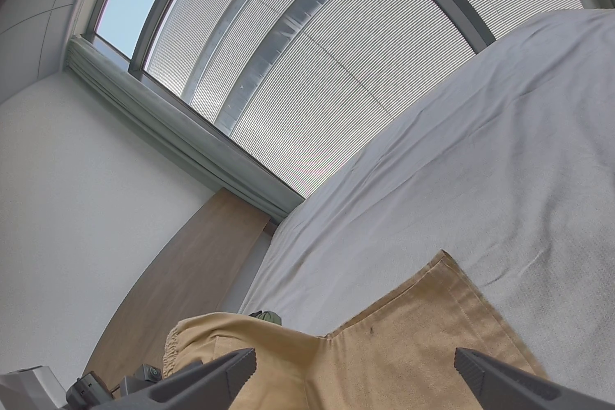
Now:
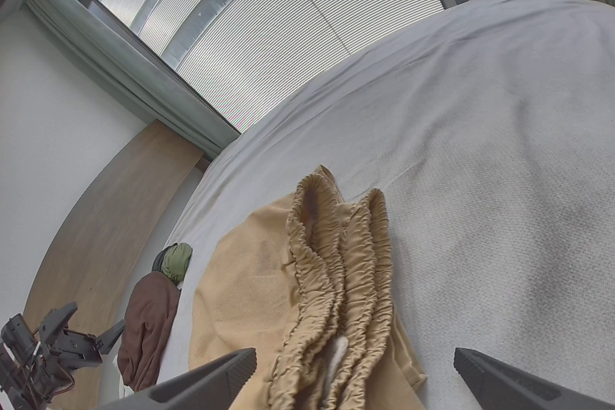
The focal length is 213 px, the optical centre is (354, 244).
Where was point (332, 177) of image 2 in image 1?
[455, 262]
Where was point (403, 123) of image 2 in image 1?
[511, 201]
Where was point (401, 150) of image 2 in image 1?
[523, 234]
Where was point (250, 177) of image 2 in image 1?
[340, 250]
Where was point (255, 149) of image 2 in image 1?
[334, 219]
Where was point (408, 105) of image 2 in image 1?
[507, 180]
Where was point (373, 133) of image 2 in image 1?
[481, 211]
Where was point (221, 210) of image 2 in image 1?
[311, 282]
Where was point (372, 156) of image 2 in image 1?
[492, 239]
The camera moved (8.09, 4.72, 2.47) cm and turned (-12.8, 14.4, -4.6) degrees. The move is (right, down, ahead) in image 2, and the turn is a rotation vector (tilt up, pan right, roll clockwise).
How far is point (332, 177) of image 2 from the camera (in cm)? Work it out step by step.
Match in image 1: (455, 262)
Lens distortion: too large to triangulate
Depth ≈ 23.4 cm
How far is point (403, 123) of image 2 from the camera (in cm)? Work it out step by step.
Match in image 1: (511, 201)
Lens distortion: too large to triangulate
Depth ≈ 22.0 cm
